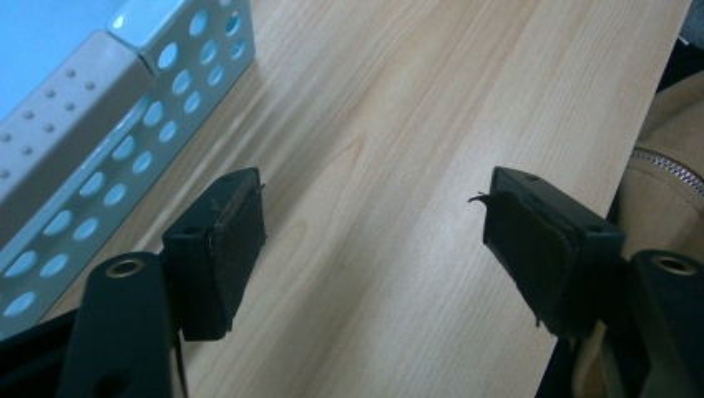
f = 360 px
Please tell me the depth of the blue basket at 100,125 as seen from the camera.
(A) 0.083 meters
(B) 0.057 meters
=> A
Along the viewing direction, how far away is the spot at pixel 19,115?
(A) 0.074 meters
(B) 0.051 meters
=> A
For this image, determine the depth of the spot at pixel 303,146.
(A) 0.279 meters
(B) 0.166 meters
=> B
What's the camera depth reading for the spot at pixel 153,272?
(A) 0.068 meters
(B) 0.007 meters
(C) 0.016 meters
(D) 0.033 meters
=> A
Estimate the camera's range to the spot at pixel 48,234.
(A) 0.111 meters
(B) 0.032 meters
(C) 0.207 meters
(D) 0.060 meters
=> A
